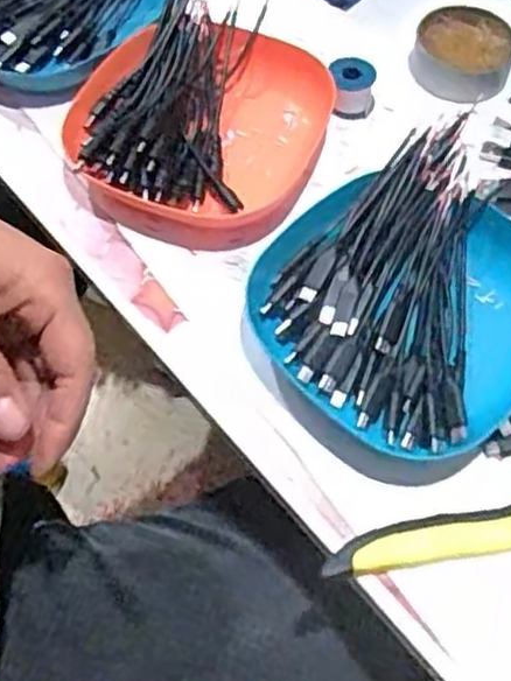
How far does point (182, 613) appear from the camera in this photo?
0.45m

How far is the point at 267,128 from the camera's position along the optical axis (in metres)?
0.47

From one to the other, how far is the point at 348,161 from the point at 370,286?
0.349ft

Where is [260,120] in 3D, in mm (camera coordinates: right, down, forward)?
(2, -133, 477)

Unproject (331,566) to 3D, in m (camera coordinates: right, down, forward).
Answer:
(0.032, 0.088, 0.353)

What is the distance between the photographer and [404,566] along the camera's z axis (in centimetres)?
35.9

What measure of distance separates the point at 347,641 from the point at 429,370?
0.456 ft

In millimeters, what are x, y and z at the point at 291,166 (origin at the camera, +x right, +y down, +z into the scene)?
(20, -101, 459)

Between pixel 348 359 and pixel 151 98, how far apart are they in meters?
0.20

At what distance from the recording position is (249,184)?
1.502 ft

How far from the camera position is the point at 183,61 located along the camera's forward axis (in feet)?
1.55

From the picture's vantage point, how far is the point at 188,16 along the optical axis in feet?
1.55

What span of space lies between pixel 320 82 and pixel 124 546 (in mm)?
283

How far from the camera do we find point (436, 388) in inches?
14.96

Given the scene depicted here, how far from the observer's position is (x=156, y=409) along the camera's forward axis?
3.119 feet

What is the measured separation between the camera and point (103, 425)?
3.090 ft

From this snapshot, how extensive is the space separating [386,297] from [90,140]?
0.657ft
